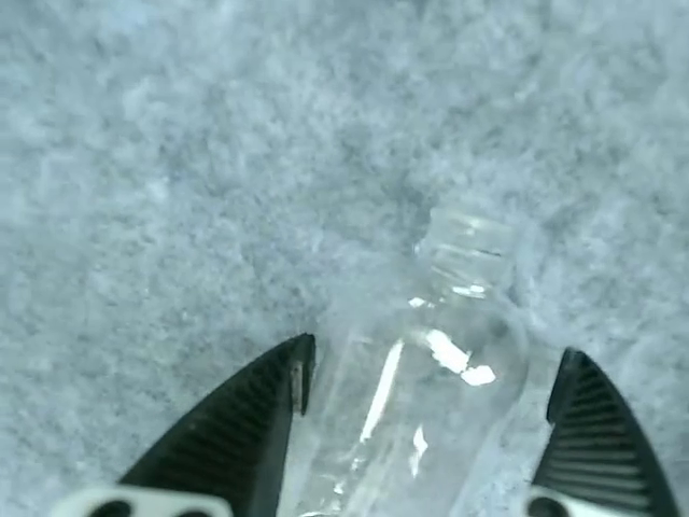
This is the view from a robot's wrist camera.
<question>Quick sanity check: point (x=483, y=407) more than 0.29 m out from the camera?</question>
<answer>No.</answer>
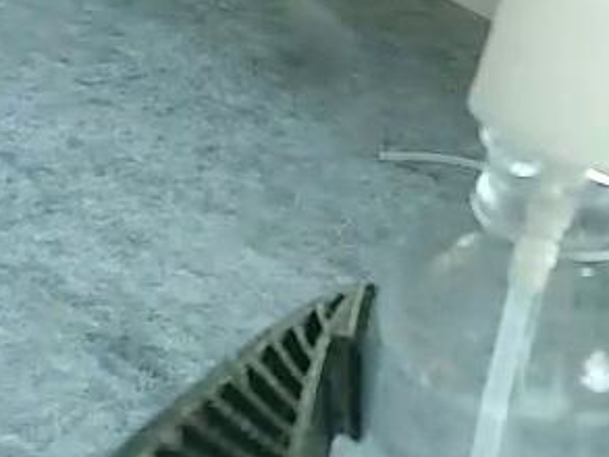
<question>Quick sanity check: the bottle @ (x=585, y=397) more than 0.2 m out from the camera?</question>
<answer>No.</answer>
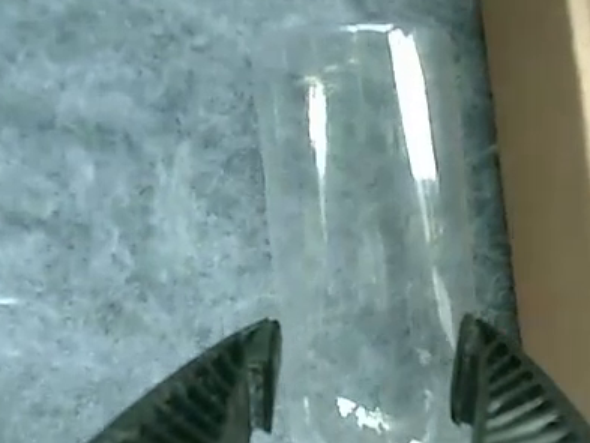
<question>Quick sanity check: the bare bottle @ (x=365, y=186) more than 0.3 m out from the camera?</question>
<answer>No.</answer>
